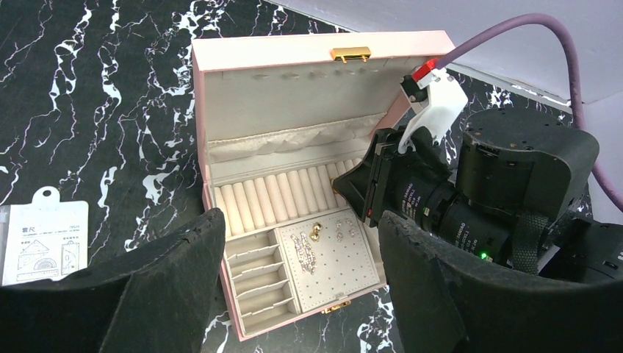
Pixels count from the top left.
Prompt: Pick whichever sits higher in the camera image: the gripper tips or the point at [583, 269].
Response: the gripper tips

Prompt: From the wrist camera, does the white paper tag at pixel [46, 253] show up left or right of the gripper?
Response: left

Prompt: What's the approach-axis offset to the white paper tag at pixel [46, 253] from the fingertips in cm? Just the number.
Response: 7.6

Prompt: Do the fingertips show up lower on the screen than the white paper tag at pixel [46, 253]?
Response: no

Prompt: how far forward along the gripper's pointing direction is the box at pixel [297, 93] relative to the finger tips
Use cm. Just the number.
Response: 16.6

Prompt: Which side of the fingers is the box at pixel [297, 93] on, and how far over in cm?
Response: left: 0.6

